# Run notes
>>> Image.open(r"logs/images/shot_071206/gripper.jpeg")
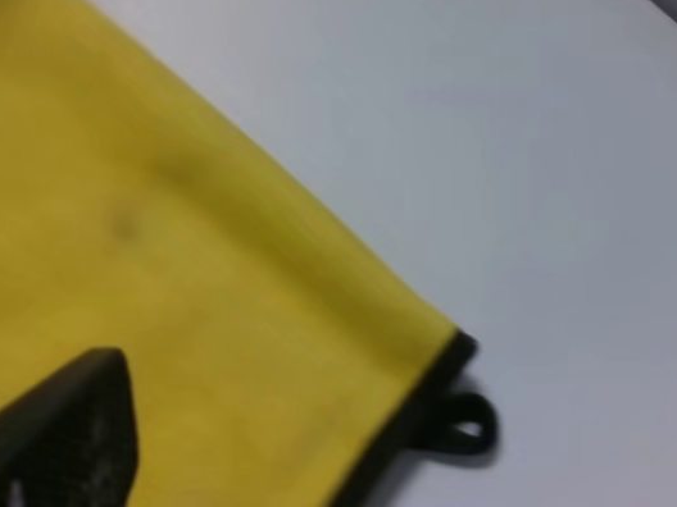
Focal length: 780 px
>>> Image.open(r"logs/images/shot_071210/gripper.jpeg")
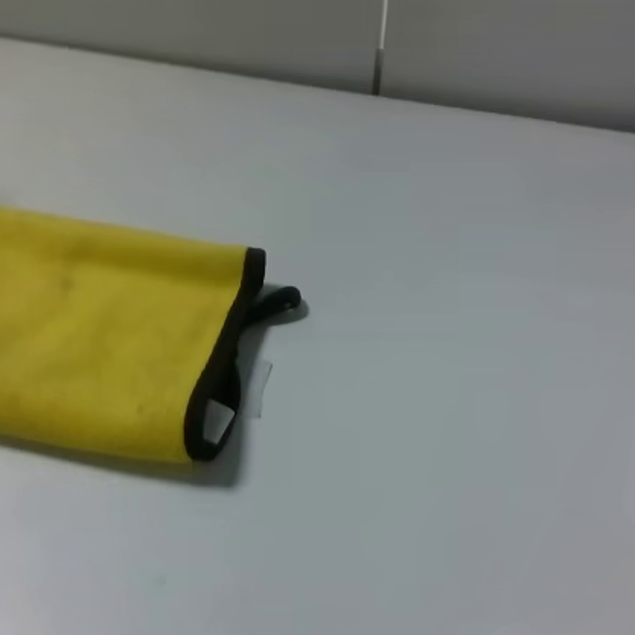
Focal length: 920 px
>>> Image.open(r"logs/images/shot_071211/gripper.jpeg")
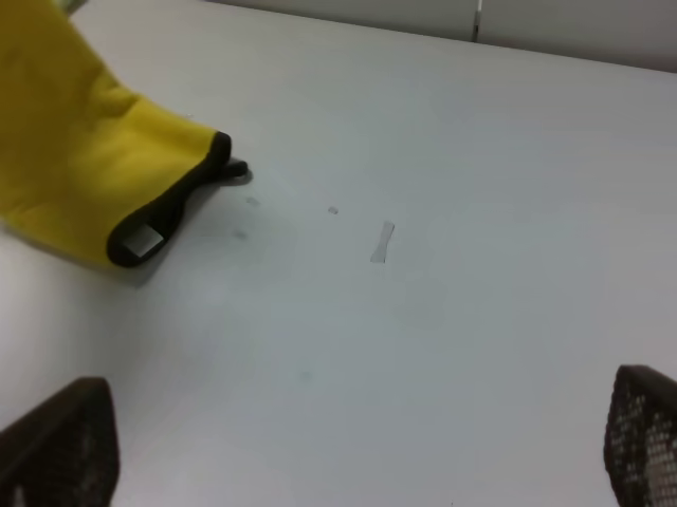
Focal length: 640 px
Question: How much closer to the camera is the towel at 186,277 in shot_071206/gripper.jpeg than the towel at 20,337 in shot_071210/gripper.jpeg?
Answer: 25.8 cm

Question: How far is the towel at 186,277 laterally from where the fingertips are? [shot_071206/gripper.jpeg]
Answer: left: 6.9 cm

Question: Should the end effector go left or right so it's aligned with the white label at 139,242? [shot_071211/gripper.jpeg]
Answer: left

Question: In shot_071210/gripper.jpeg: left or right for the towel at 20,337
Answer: left

